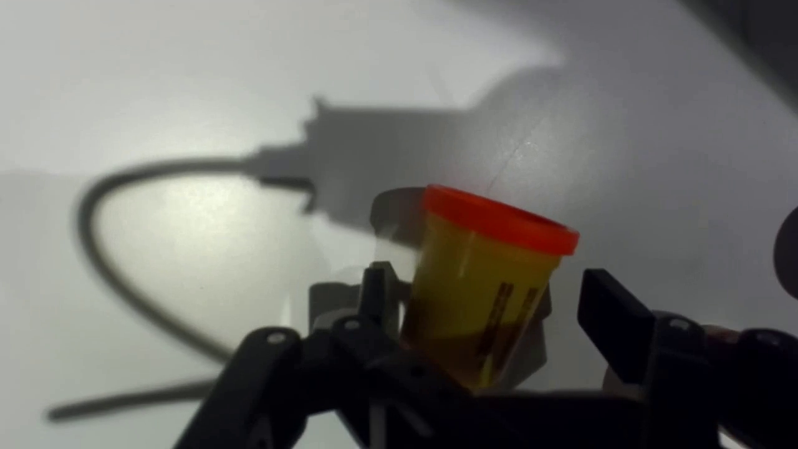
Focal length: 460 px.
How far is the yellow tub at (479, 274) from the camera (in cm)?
14.2
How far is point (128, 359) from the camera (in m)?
0.16
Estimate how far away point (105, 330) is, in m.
0.16
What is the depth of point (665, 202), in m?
0.19
